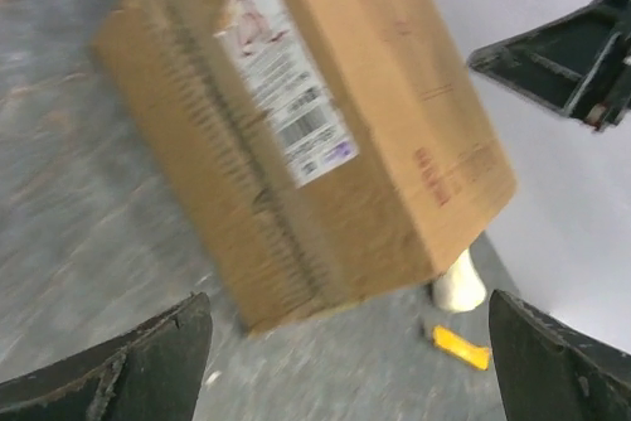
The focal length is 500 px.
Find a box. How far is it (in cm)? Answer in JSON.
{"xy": [290, 74], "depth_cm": 28.8}
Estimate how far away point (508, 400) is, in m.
0.130
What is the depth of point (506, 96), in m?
0.698
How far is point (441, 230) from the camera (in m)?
0.300
